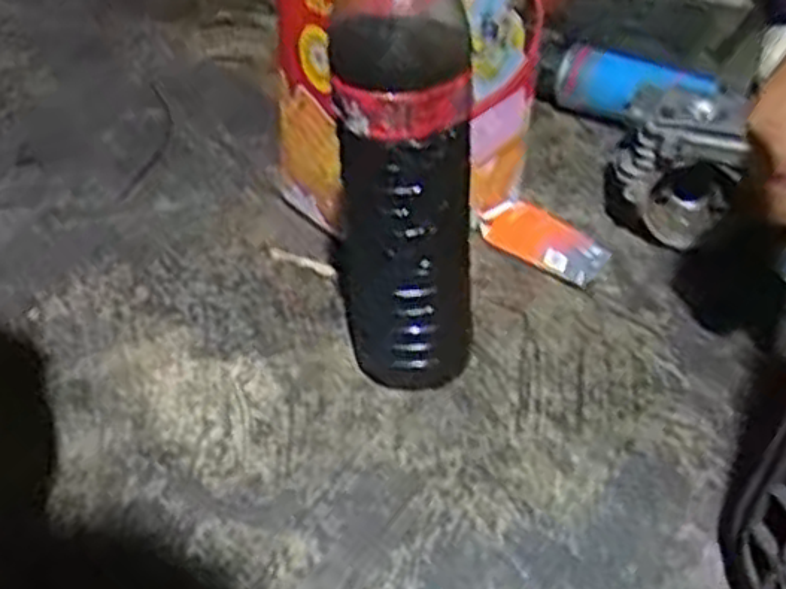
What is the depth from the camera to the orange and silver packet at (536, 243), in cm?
82.7
